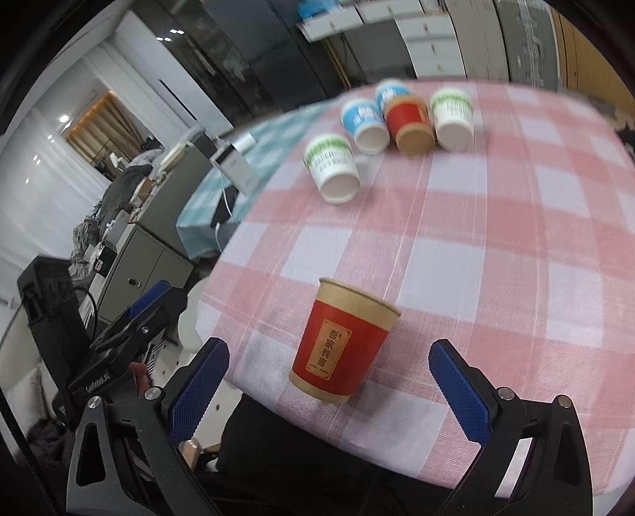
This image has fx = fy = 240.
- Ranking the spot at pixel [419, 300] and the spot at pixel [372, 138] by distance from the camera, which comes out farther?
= spot at pixel [372, 138]
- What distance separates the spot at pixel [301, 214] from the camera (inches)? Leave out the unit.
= 13.7
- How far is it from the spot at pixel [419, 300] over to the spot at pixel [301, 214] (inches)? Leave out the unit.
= 8.4
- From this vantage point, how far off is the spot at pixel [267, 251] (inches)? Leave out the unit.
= 13.4
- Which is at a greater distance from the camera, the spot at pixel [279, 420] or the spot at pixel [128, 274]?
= spot at pixel [128, 274]
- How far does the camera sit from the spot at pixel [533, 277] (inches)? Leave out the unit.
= 6.7
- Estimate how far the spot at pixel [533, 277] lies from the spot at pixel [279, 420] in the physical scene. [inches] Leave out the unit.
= 12.2
